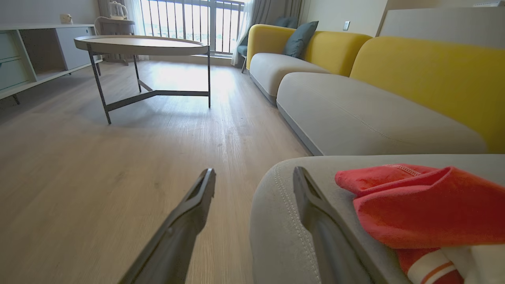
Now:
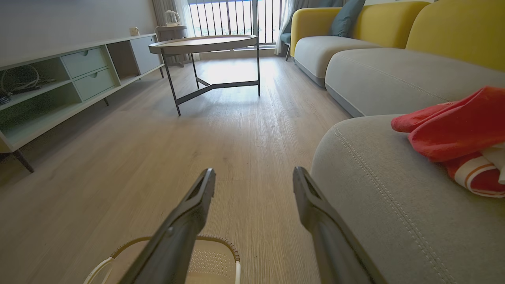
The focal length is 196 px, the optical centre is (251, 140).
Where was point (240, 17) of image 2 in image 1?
[197, 21]
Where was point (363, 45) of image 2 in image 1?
[313, 68]
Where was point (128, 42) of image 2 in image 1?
[54, 30]
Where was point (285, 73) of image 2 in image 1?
[240, 85]
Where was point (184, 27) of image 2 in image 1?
[131, 23]
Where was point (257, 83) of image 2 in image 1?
[207, 94]
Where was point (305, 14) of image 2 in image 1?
[261, 29]
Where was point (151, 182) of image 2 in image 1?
[51, 217]
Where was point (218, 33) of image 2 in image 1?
[172, 34]
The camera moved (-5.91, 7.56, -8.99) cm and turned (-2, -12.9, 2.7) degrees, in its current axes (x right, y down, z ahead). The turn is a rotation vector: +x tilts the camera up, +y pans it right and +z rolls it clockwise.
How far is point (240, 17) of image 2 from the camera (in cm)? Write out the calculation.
Match in image 1: (197, 21)
Lens distortion: small
Without the rotation = (197, 21) rotated by (2, 12.9, -2.7) degrees = (236, 18)
Shift in x = 236 - 240 = -4 px, too small to triangulate
Estimated depth ≈ 328.8 cm
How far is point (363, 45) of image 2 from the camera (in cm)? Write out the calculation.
Match in image 1: (313, 68)
Lens distortion: small
Without the rotation = (313, 68) rotated by (2, 12.9, -2.7) degrees = (363, 48)
Shift in y = 48 - 45 = 3 px, too small to triangulate
Estimated depth ≈ 152.6 cm
